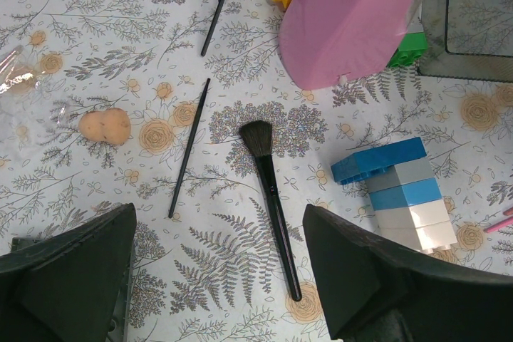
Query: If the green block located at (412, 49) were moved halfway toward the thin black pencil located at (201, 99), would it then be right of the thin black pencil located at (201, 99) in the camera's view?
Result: Yes.
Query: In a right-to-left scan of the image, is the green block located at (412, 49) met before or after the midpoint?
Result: Before.
